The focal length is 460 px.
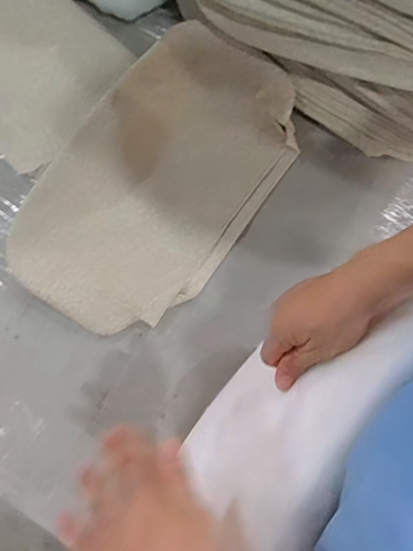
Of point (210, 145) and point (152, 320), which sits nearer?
point (152, 320)

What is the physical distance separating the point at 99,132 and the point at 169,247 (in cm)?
17.7

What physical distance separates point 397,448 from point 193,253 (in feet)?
1.257

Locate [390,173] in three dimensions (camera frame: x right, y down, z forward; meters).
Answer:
(0.269, -0.150, 0.665)

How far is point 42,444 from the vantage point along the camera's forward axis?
1.831 ft

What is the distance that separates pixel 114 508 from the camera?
12.84 inches

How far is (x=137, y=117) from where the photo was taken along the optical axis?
61.6 cm

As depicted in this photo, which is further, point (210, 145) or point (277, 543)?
point (210, 145)

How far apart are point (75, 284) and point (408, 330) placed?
1.311 feet

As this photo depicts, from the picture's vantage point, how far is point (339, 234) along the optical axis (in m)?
0.638

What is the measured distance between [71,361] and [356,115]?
499 mm

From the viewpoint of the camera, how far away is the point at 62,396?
1.893ft

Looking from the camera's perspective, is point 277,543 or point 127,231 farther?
point 127,231

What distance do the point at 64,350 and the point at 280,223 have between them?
0.334 m

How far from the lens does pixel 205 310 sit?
0.601 m

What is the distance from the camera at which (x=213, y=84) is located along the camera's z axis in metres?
0.644

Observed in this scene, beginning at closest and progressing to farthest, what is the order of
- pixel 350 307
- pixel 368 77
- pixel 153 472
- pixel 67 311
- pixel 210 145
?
pixel 153 472 < pixel 350 307 < pixel 368 77 < pixel 67 311 < pixel 210 145

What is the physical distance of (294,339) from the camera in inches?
17.45

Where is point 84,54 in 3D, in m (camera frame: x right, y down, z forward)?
(-0.172, -0.311, 0.640)

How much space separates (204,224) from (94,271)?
0.528 ft

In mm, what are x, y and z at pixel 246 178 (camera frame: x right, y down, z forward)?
(57, -139, 652)

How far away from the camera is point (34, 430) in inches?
22.18

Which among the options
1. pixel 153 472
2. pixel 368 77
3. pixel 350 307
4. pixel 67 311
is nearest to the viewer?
pixel 153 472
